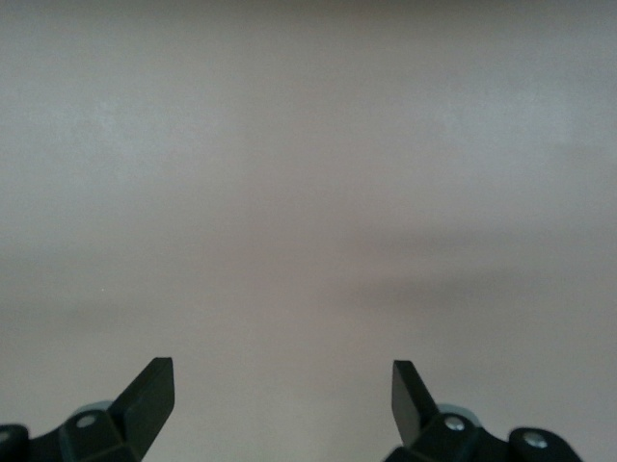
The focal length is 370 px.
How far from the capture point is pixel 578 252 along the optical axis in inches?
23.51

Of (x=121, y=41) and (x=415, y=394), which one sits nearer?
(x=415, y=394)

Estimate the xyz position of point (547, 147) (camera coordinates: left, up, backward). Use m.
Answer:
(-0.361, 0.130, -0.566)

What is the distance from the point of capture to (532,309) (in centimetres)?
60.9

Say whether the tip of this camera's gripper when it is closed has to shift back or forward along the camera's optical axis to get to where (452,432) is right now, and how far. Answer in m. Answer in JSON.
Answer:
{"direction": "back", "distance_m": 0.064}

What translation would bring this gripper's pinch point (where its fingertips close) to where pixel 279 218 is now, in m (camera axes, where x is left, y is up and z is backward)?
(0.037, 0.081, -0.397)

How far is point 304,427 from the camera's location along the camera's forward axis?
0.62 m

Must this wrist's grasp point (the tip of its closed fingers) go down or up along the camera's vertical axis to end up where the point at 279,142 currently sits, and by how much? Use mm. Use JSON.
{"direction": "up", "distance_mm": 190}

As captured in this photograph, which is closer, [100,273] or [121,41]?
[121,41]

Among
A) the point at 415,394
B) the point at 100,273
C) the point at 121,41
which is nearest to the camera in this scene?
the point at 415,394

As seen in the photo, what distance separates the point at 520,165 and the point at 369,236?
0.838 feet

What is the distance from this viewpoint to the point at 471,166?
1.852 ft

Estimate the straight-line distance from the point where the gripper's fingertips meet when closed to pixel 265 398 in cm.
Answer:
49.6

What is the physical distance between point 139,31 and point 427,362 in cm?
66.1

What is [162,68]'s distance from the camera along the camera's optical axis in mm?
517

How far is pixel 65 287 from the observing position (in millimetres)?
559

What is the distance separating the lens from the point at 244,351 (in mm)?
592

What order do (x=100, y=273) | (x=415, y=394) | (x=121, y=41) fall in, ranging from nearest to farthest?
(x=415, y=394)
(x=121, y=41)
(x=100, y=273)

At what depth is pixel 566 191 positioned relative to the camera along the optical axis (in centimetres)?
57.9

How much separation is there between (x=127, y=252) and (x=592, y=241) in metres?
0.73

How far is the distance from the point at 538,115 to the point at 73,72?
26.55 inches

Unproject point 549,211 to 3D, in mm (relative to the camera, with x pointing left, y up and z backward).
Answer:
(-375, 34, -583)

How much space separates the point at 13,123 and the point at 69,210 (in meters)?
0.14

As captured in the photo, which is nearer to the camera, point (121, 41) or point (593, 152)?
point (121, 41)

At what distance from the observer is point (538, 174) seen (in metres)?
0.57

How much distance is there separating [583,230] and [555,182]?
0.10 metres

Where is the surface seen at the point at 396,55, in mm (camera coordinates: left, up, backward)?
(-123, 255, -532)
